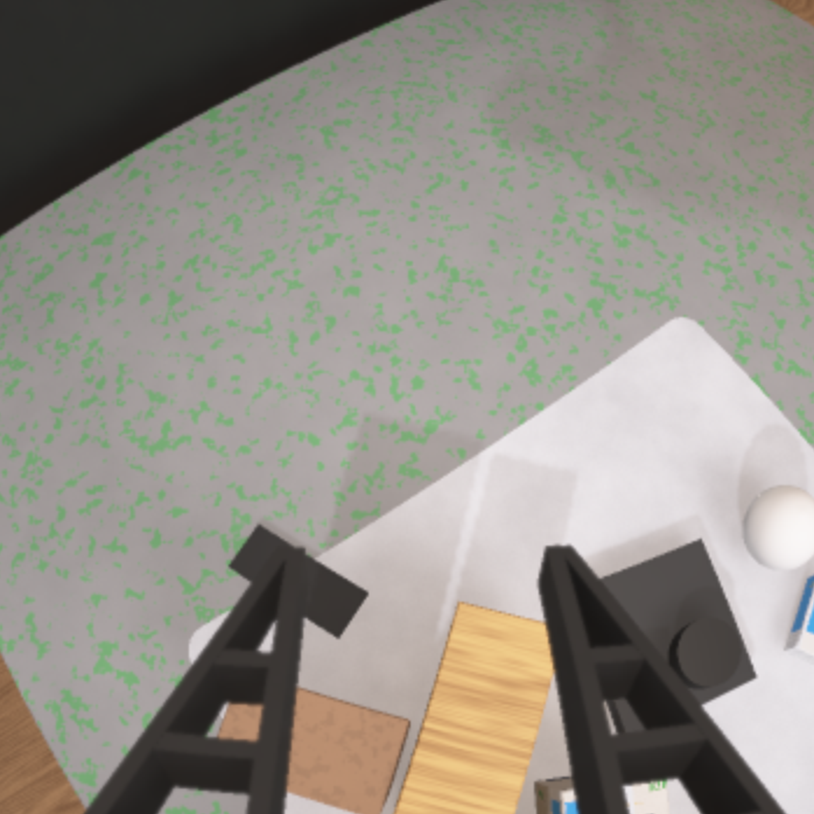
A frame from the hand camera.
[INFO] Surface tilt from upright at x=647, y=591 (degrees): 90 degrees
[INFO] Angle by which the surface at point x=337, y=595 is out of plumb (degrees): 90 degrees
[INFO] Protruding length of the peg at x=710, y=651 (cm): 1.3 centimetres
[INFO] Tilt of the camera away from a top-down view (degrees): 27 degrees
